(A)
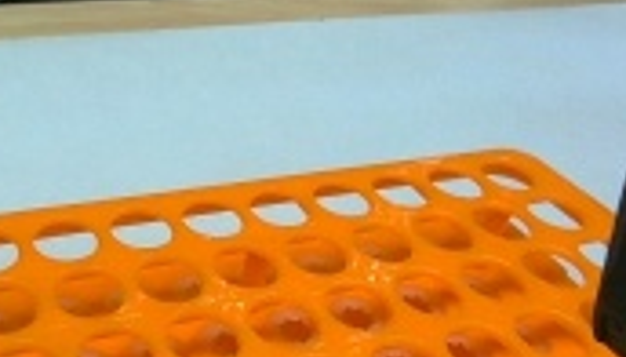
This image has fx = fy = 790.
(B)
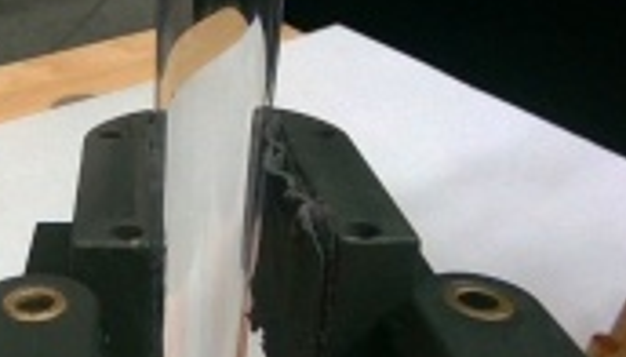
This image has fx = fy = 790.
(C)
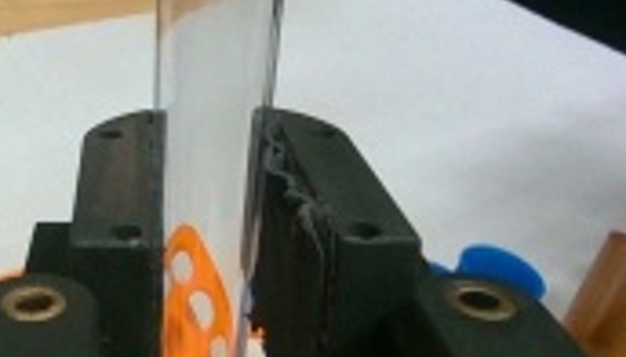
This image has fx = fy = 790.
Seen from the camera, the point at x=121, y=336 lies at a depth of 8.0cm.
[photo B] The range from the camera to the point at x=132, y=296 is 7.8cm.
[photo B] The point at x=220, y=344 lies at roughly 9.1cm from the camera.
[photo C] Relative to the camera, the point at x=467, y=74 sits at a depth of 53.5cm.
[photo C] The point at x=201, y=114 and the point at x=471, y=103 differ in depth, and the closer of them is the point at x=201, y=114.
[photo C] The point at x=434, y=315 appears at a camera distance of 7.4cm.
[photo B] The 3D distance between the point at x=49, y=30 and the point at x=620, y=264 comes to 179.5cm.
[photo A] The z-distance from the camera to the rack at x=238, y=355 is 19.4cm.
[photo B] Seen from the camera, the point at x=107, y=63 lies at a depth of 57.7cm.
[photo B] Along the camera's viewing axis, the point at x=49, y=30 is 198.6cm out.
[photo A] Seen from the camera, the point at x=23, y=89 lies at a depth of 37.4cm.
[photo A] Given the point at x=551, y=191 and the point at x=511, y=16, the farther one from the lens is the point at x=511, y=16.
